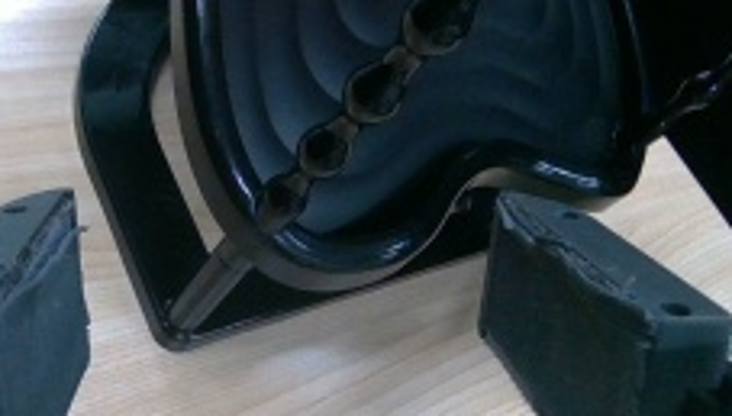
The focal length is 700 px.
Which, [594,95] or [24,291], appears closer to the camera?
[24,291]

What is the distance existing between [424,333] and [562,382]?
1.031ft

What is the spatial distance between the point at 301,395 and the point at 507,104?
17.3 cm

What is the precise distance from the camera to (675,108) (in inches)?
15.59

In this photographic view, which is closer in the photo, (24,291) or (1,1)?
(24,291)

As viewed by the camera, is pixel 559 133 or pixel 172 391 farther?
pixel 559 133

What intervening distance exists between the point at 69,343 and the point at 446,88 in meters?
0.26

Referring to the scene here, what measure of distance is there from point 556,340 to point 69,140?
306 mm

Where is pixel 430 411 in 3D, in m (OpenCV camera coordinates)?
(0.033, 0.109, 0.379)

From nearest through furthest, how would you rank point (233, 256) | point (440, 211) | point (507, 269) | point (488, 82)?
1. point (507, 269)
2. point (233, 256)
3. point (440, 211)
4. point (488, 82)

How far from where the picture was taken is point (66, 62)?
36.4 centimetres

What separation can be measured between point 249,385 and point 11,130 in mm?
172

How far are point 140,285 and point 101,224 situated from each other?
3.8 cm

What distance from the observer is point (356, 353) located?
371mm

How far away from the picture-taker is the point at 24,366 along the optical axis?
7.7 cm

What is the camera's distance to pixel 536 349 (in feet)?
0.33

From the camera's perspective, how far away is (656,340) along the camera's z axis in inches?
3.11

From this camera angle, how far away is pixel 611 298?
8.4 cm

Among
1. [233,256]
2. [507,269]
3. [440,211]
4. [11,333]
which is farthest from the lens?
[440,211]

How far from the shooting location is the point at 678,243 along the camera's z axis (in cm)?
59.6

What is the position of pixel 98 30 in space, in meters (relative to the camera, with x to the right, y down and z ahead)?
(-0.148, -0.099, 0.375)

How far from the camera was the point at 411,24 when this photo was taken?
0.18m

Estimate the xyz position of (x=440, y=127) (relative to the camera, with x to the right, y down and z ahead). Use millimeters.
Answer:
(31, -35, 325)
